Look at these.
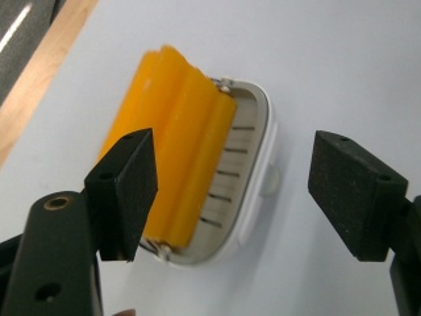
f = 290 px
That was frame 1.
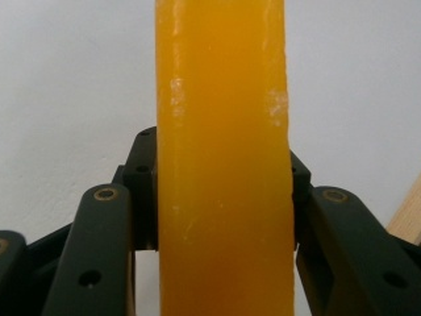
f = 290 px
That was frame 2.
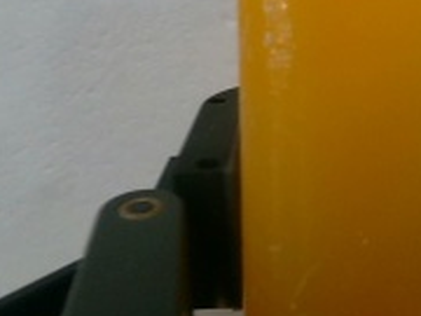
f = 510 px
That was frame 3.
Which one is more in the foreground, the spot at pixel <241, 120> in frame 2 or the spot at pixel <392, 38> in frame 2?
The spot at pixel <241, 120> in frame 2.
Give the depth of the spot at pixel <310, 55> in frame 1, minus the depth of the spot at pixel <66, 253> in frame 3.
12 cm.
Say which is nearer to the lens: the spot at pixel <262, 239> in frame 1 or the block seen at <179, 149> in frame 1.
The block seen at <179, 149> in frame 1.
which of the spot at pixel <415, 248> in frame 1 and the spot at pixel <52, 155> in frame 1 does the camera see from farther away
The spot at pixel <52, 155> in frame 1.
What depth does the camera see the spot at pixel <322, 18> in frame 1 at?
26 cm.
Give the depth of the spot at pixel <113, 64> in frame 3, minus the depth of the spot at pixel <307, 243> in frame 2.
5 cm.
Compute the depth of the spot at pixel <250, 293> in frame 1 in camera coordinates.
20 cm.
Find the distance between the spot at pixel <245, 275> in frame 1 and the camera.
21 cm.
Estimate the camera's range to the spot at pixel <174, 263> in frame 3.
7 cm.
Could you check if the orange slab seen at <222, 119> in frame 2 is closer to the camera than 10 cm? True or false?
True.
